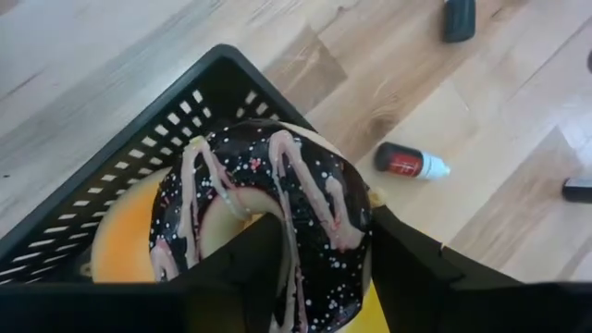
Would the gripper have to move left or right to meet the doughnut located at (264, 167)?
left

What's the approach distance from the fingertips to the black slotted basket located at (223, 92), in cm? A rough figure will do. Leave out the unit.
4

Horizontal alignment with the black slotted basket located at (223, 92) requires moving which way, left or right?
left

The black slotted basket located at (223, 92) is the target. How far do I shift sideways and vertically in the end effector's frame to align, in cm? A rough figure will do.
left: 4 and up: 4

